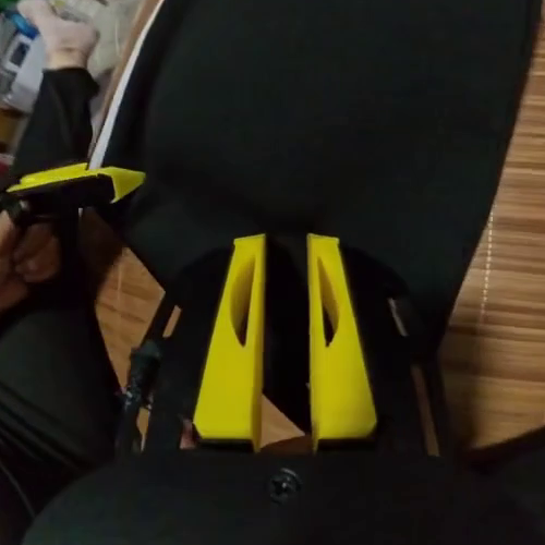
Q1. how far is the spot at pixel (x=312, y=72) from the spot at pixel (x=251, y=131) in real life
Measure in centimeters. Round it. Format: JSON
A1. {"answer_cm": 6}

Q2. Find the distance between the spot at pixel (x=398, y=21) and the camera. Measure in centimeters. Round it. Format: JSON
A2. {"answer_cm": 16}

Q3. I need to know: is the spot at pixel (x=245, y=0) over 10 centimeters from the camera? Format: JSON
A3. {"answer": true}

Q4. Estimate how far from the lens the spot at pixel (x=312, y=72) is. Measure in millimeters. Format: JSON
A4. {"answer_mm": 192}

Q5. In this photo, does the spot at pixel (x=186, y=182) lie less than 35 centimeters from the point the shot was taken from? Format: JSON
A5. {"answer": true}

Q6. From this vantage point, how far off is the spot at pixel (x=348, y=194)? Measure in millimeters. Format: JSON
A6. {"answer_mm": 185}

